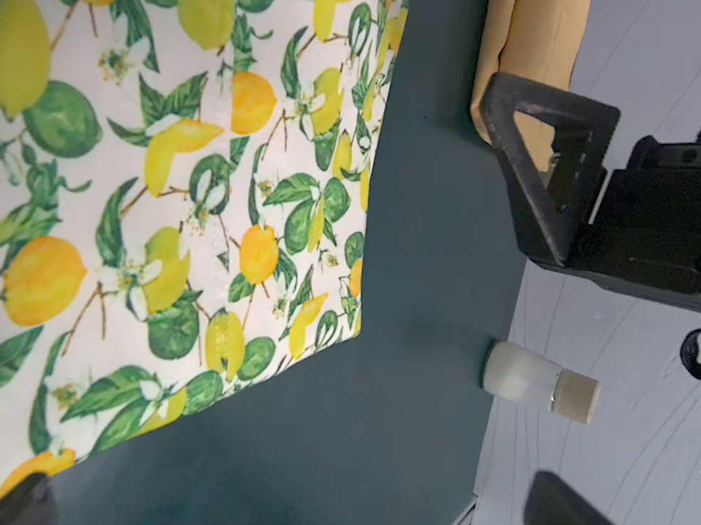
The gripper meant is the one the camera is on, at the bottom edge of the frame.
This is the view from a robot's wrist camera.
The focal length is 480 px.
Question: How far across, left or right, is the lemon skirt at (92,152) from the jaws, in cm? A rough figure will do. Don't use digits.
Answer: Left five centimetres

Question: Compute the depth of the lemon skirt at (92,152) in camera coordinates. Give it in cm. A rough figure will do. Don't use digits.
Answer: Thirteen centimetres

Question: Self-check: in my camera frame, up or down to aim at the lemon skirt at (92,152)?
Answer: Up

